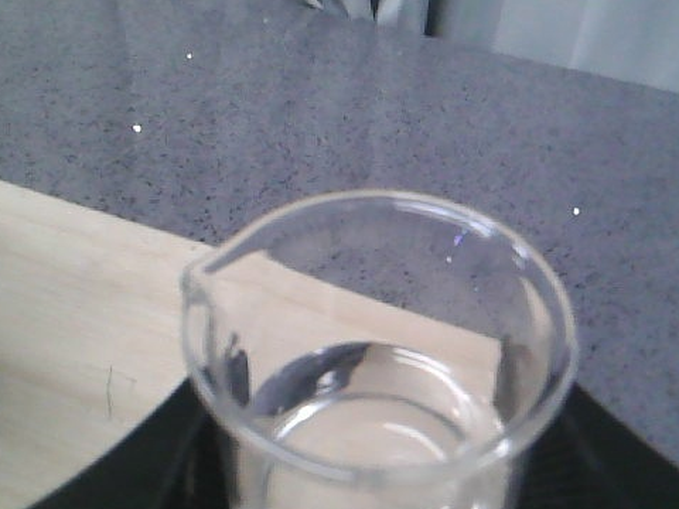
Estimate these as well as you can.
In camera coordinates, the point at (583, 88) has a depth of 47.1 cm.
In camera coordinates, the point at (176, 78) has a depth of 42.9 cm.
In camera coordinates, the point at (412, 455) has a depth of 12.6 cm.
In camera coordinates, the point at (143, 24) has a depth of 49.0 cm.
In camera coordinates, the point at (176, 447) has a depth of 8.6 cm.
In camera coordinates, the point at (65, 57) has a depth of 43.9 cm.
